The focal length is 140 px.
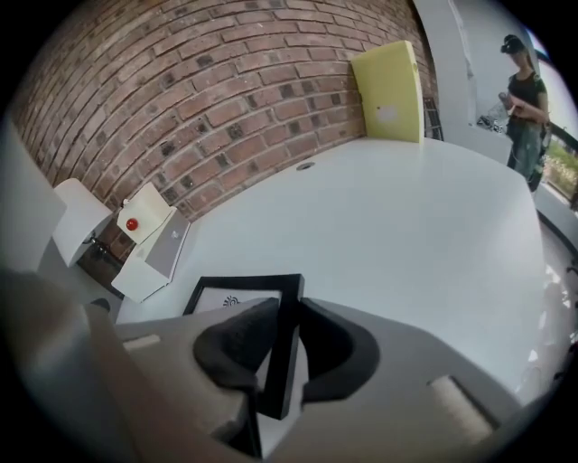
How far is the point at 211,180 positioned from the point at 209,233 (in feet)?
0.593

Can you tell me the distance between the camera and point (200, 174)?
1.118 ft

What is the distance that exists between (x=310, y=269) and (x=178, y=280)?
0.815 ft

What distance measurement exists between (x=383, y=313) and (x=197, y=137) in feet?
1.650

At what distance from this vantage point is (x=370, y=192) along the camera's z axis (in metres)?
0.205

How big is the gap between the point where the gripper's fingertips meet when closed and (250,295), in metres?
0.045

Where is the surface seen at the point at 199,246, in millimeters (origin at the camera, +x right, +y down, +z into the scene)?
(-201, 30, 268)

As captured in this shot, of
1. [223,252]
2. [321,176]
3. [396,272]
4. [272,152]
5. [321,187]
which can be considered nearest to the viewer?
[396,272]

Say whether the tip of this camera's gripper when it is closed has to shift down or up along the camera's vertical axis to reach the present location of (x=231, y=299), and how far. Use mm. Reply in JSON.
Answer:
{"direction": "down", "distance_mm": 22}

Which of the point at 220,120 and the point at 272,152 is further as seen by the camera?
the point at 272,152

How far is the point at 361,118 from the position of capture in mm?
430

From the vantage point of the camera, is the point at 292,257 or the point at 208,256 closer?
the point at 292,257

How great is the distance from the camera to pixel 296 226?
0.676ft

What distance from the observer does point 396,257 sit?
12.1cm

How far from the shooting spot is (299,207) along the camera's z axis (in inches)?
9.43

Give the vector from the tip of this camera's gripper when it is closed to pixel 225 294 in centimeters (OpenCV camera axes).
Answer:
(-6.9, 1.8, 3.5)

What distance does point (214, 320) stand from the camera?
0.060 meters

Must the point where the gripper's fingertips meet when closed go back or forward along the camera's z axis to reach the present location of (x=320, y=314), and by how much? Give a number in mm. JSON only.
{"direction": "back", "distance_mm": 25}

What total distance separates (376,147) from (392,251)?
1.284 ft

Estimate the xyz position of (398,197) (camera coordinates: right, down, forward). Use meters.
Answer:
(0.166, -0.054, 0.175)

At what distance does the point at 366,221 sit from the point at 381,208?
35 mm

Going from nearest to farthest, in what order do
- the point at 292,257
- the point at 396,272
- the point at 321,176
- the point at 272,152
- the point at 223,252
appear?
the point at 396,272 → the point at 292,257 → the point at 223,252 → the point at 321,176 → the point at 272,152

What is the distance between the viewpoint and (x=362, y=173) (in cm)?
25.6

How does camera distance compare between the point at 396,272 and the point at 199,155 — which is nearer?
the point at 396,272

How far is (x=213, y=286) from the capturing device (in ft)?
0.496

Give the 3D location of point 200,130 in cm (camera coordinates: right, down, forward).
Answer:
(-24.4, -27.5, 27.8)

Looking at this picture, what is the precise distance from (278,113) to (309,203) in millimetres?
326
